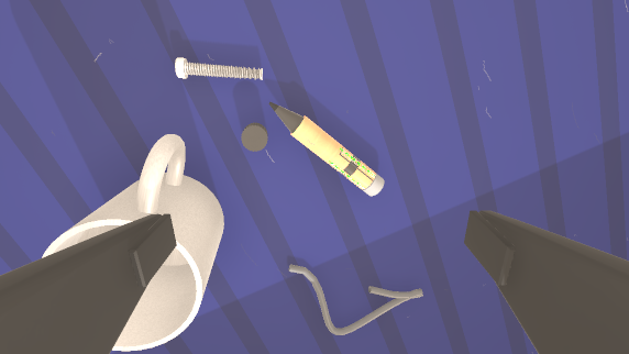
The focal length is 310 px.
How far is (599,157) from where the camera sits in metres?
0.268

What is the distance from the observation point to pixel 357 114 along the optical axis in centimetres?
22.7

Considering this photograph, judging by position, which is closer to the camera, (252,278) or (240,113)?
(240,113)

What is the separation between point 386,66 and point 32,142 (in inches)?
9.69

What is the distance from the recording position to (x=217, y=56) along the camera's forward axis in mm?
202

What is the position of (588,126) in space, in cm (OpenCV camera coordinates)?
(22.6, -4.1, 25.8)

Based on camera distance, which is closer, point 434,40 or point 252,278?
point 434,40

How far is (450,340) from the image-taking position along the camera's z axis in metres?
0.303

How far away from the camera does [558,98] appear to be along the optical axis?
0.246 metres

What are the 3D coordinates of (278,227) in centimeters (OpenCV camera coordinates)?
(-2.9, 4.0, 24.2)

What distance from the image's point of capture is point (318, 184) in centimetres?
23.7

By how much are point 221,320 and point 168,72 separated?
202mm

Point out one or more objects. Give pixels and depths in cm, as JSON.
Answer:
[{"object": "bolt", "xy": [214, 70], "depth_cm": 19.6}, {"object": "cap", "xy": [254, 136], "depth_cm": 20.3}, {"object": "marker", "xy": [330, 151], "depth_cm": 21.4}, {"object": "mug", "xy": [191, 235], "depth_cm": 16.3}]

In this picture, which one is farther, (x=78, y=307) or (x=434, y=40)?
(x=434, y=40)

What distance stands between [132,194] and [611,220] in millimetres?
400

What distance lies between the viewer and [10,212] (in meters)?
0.210

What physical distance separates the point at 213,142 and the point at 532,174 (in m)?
0.262

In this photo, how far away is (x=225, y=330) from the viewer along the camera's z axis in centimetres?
26.2
